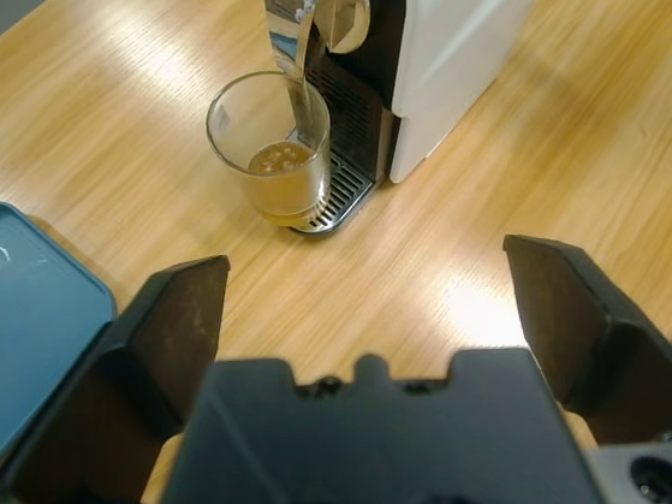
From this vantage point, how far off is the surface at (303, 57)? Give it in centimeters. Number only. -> 18.3
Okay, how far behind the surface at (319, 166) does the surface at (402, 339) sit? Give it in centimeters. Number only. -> 4.5
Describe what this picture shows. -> A gripper is held over a light wood-grain table where a glass with some brown liquid sits under the spout of a white and black coffee machine, with a blue tray-like object off to the left.
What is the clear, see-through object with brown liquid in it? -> A drinking glass
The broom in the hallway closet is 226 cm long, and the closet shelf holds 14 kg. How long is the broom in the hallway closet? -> The broom is 226 cm long.
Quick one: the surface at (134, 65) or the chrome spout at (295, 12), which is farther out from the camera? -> surface at (134, 65)
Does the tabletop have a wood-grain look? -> Yes, it does.
